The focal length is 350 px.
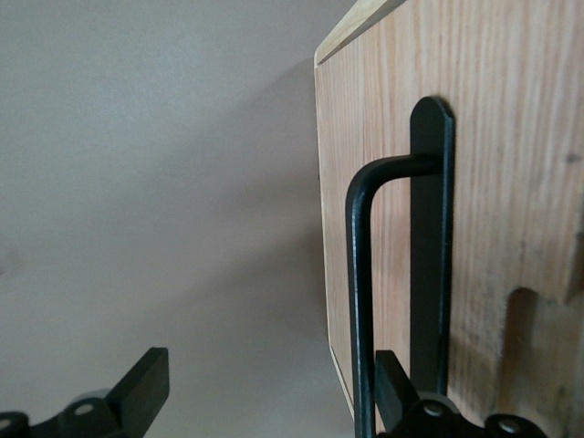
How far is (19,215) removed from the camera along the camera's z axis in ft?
1.149

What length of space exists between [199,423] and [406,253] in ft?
1.346

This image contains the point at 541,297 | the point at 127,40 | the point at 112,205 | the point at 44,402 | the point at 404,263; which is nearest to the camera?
the point at 541,297

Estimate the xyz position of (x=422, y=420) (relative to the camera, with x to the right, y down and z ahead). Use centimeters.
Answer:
(3.6, 5.5, 9.8)

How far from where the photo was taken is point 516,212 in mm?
100

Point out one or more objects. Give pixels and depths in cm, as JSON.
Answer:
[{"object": "top drawer", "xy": [493, 182], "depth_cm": 10.8}]

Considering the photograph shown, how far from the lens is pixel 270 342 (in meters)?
0.430

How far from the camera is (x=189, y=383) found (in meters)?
0.431

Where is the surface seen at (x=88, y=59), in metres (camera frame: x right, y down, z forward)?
(-0.188, -0.150, 0.321)

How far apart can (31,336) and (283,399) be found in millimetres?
301

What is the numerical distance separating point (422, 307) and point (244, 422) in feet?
1.293

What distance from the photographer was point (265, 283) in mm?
407

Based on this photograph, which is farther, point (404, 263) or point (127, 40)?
point (127, 40)

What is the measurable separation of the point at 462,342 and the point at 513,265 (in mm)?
45

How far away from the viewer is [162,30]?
32.2cm

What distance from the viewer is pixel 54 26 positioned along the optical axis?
31.0 cm

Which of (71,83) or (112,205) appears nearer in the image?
(71,83)

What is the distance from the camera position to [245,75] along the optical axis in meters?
0.342
